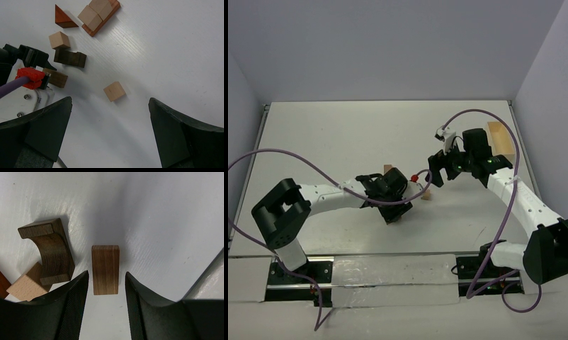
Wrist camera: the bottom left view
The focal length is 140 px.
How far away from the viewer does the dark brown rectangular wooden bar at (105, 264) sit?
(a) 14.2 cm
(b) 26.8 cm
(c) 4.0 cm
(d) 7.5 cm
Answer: a
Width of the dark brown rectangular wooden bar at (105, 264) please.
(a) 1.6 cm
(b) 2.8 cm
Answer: b
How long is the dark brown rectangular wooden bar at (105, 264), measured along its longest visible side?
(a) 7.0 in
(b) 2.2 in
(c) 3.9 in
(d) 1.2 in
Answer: b
